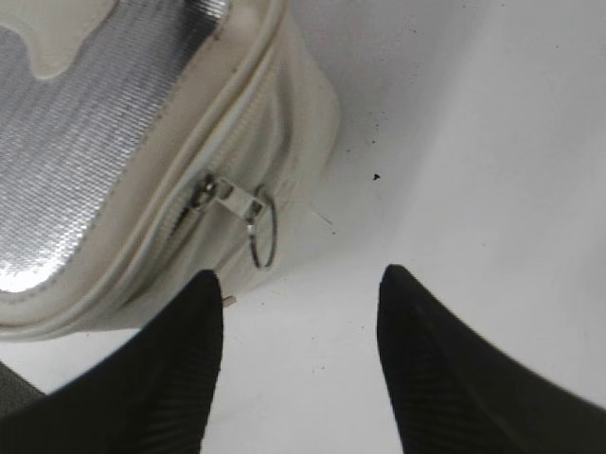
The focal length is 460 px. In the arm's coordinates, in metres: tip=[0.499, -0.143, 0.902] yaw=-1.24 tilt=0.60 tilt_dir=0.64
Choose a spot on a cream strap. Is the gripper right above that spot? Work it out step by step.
Cream strap: pixel (53, 27)
Spot straight below the gripper: (344, 290)
Gap right in the image ≈ -0.075 m
Gap up in the image ≈ 0.084 m
Image right, in the arm's axes = (cos(yaw), sin(yaw)) = (cos(-1.24), sin(-1.24)) = (0.325, -0.946)
Image up, in the arm's axes = (-sin(yaw), cos(yaw)) = (0.946, 0.325)
Move = gap right × image right + gap up × image up = -0.075 × (0.325, -0.946) + 0.084 × (0.946, 0.325) = (0.055, 0.098) m
Goal = tip + move = (0.499, -0.143) + (0.055, 0.098) = (0.554, -0.045) m
Length of the move = √(0.055² + 0.098²) = 0.112 m
Lined up (within 0.02 m)? 0.112 ≥ 0.02, so no
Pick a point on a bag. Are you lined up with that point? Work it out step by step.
Bag: pixel (169, 125)
Spot straight below the gripper: (344, 290)
Gap right in the image ≈ -0.035 m
Gap up in the image ≈ 0.049 m
Image right, in the arm's axes = (cos(yaw), sin(yaw)) = (cos(-1.24), sin(-1.24)) = (0.325, -0.946)
Image up, in the arm's axes = (-sin(yaw), cos(yaw)) = (0.946, 0.325)
Move = gap right × image right + gap up × image up = -0.035 × (0.325, -0.946) + 0.049 × (0.946, 0.325) = (0.035, 0.049) m
Goal = tip + move = (0.499, -0.143) + (0.035, 0.049) = (0.534, -0.094) m
Length of the move = √(0.035² + 0.049²) = 0.060 m
Lined up (within 0.02 m)? 0.060 ≥ 0.02, so no
